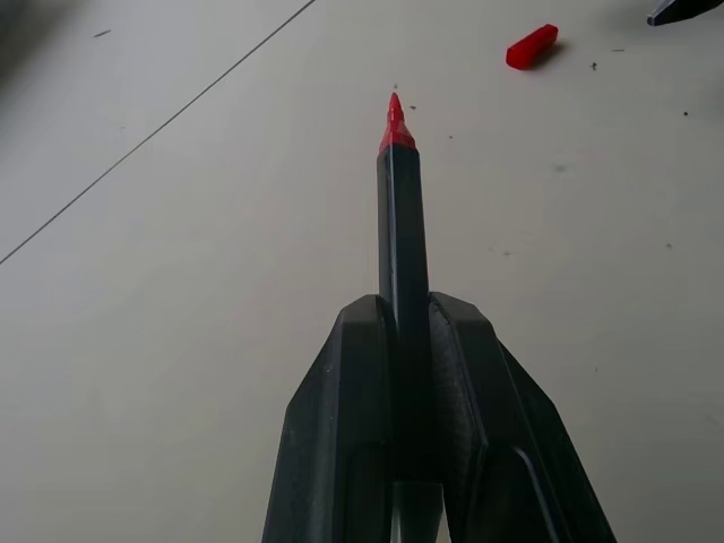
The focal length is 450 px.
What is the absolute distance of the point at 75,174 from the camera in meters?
0.226

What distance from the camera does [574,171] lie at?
0.191 m

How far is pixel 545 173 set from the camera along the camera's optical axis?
0.630 feet

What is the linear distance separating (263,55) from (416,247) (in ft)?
0.743

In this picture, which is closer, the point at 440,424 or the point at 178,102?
the point at 440,424

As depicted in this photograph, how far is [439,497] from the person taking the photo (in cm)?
7.2

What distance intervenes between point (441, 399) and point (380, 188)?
0.054 m

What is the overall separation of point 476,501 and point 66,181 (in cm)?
24.5

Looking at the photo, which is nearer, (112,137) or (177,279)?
(177,279)

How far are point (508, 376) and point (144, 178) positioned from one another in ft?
0.690

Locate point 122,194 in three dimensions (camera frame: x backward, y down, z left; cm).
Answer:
(-21.5, -3.8, 11.6)

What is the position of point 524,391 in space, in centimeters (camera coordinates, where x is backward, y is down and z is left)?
(-6.6, 1.8, -2.4)

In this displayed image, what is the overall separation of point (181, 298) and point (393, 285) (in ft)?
0.381

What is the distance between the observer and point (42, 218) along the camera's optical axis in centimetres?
21.1

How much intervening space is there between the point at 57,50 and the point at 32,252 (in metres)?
0.177

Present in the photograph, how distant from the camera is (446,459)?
6.9 cm

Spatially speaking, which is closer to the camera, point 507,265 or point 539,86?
point 507,265

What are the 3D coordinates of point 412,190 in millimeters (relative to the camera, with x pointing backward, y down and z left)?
(-103, -19, -12)

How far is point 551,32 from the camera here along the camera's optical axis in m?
0.234

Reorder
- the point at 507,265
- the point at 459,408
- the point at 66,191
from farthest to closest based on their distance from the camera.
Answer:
the point at 66,191
the point at 507,265
the point at 459,408

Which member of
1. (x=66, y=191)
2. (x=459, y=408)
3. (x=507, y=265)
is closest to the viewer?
(x=459, y=408)

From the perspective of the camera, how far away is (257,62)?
26.5cm

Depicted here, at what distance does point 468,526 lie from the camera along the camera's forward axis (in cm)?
6.2
